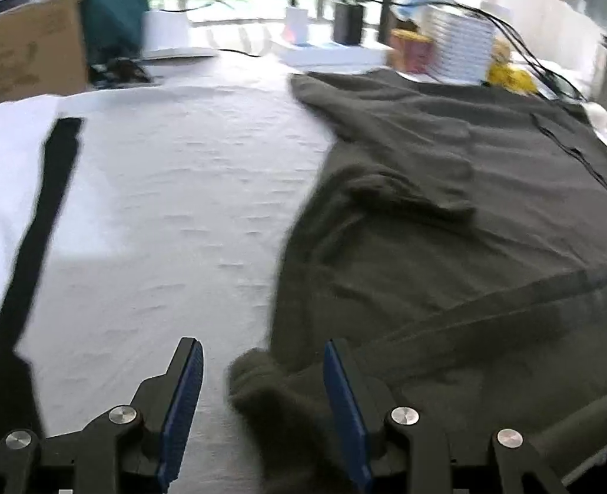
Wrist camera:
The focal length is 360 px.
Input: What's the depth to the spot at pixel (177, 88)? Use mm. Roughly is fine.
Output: 343
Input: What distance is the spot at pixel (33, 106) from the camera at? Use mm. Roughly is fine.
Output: 249
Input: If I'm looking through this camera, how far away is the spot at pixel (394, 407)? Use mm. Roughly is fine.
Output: 82
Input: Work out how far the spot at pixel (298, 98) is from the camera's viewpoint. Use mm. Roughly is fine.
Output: 352
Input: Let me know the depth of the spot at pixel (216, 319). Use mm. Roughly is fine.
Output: 167
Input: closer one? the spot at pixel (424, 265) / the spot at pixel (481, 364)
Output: spot at pixel (481, 364)
